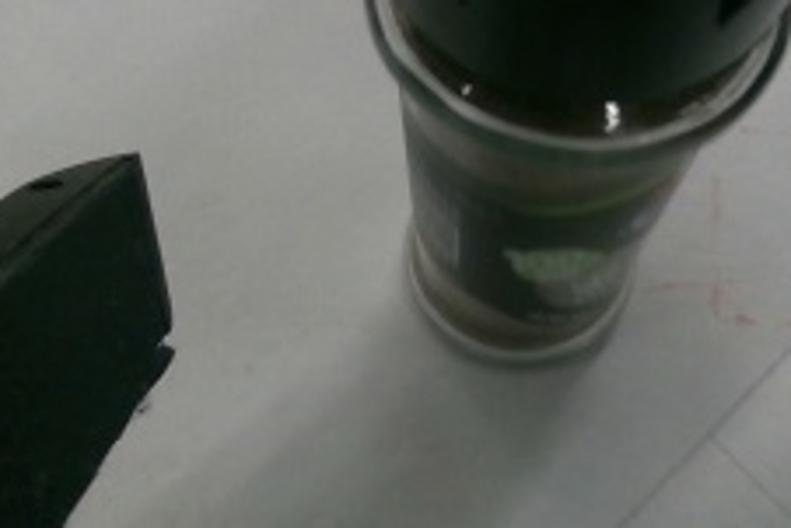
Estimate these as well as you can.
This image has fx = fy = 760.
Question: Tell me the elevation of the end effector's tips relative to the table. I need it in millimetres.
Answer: Approx. 37 mm

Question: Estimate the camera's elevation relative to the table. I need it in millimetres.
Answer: Approx. 134 mm

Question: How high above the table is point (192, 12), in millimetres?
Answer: Approx. 0 mm

